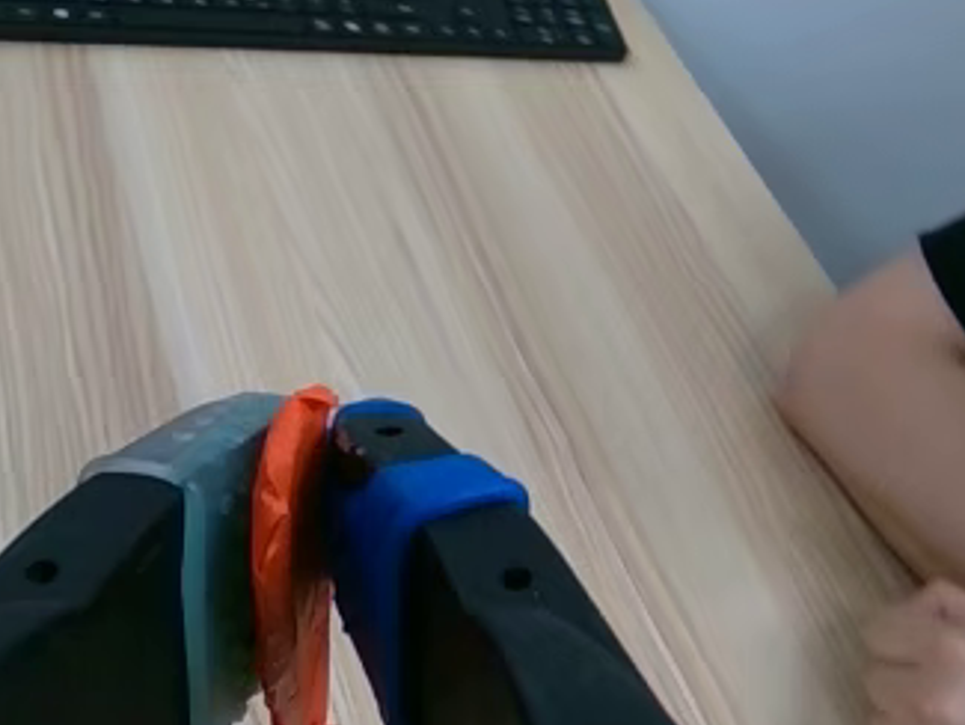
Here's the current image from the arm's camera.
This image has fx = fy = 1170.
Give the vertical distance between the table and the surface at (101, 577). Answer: About 13.5 inches.
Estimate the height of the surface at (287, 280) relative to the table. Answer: About 0.0 inches.
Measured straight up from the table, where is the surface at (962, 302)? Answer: About 4.0 inches.
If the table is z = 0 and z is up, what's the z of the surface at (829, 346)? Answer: About 1.9 inches.
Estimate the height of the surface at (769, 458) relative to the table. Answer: About 0.0 inches.
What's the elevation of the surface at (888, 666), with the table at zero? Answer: About 1.6 inches.
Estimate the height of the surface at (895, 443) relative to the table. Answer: About 2.2 inches.
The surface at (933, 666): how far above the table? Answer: About 2.5 inches.
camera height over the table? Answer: About 16.6 inches.
